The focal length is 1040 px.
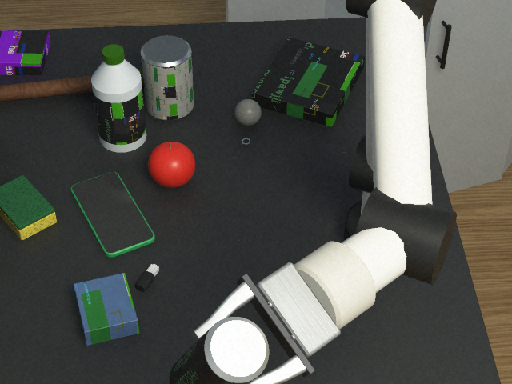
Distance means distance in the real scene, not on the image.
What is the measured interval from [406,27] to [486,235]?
1752mm

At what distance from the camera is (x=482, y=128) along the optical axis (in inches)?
103.92

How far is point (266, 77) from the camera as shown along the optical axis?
1599 millimetres

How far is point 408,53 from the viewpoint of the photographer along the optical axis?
993mm

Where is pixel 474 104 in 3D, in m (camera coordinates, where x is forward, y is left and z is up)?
(2.567, -0.542, 0.217)

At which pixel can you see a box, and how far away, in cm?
(23, 52), 164.2 cm

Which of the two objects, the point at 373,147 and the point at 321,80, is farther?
the point at 321,80

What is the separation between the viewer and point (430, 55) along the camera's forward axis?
239.9 cm

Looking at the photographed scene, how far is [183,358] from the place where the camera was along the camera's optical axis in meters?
0.88

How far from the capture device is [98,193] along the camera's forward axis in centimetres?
144.5

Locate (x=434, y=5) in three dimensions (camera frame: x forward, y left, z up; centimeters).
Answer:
(105.9, -18.2, 19.1)

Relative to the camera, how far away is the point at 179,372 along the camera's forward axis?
34.63 inches

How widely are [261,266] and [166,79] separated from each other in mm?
327

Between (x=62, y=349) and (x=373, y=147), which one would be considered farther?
(x=62, y=349)

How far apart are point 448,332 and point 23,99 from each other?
745 mm

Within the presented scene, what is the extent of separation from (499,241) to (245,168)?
4.395ft

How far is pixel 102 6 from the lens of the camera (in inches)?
132.98

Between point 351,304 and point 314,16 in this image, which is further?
point 314,16
